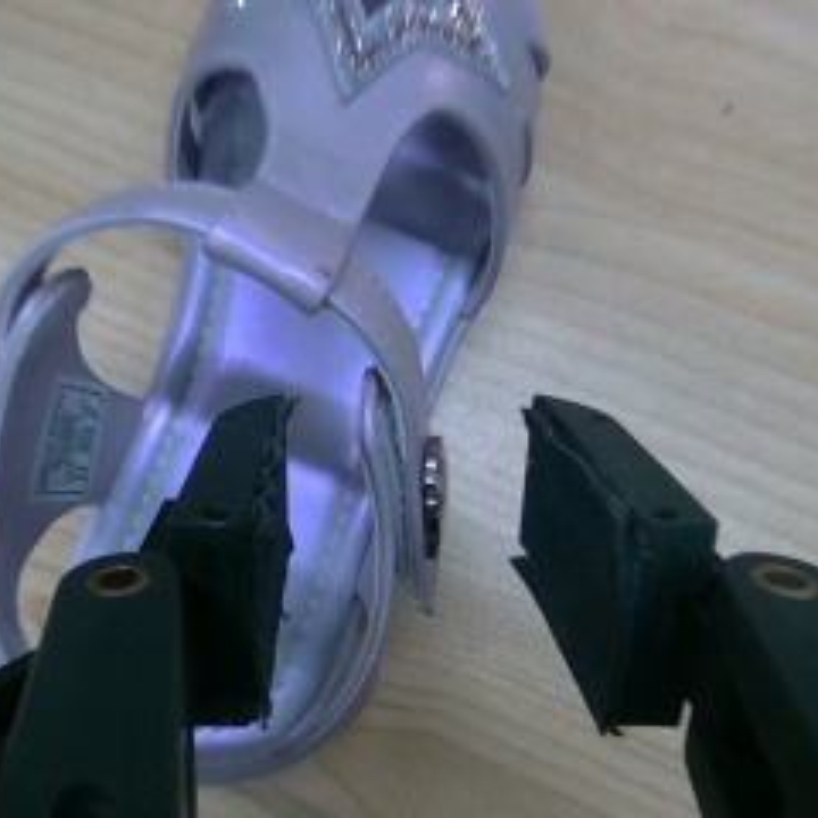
Locate the small label first; is the sandal on its left or right side in the image?
Right.

To head to the small label, should the sandal move down or up in the image?
Down.

